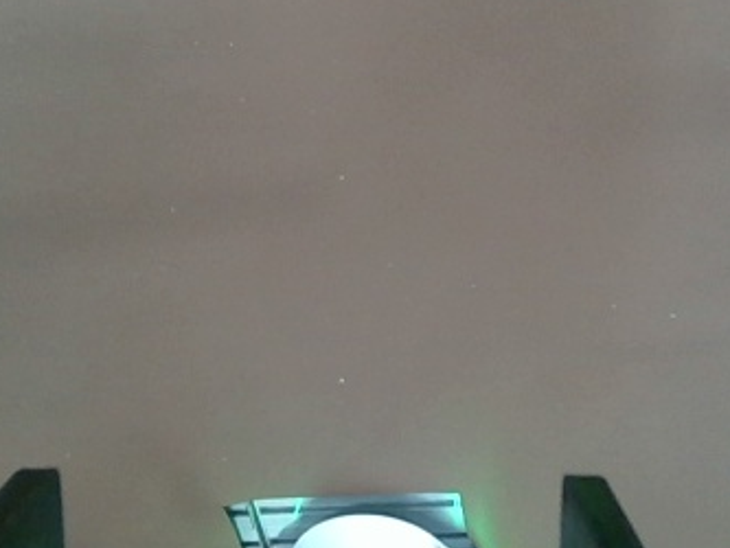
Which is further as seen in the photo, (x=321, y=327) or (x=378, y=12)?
(x=321, y=327)

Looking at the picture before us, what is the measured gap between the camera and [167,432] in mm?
701

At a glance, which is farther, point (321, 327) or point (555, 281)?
point (321, 327)

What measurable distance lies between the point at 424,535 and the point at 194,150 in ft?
1.213

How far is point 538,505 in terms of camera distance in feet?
2.289

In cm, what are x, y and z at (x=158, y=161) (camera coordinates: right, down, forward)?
(-13.7, -7.5, 56.0)

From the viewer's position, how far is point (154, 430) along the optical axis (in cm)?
70.1

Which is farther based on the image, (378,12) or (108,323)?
(108,323)

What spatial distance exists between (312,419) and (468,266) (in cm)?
18.7

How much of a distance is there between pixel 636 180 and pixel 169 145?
0.301 meters

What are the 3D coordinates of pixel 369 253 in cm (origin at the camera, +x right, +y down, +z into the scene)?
(0.3, -1.5, 58.2)

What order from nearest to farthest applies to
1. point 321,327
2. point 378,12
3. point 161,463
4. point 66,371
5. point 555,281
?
point 378,12
point 555,281
point 321,327
point 66,371
point 161,463

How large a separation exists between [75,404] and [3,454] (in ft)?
0.321

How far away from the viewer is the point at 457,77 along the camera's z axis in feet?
1.652

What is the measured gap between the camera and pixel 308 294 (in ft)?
1.991

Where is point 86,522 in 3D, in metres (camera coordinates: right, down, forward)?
(-0.245, 0.218, 0.774)

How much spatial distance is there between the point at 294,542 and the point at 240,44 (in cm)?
44.6

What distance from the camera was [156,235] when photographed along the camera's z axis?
593 millimetres

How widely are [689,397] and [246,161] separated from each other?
358 millimetres

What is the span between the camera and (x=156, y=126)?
545mm

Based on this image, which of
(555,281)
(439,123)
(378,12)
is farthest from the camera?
(555,281)

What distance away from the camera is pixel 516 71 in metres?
0.497

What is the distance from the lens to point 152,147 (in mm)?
555
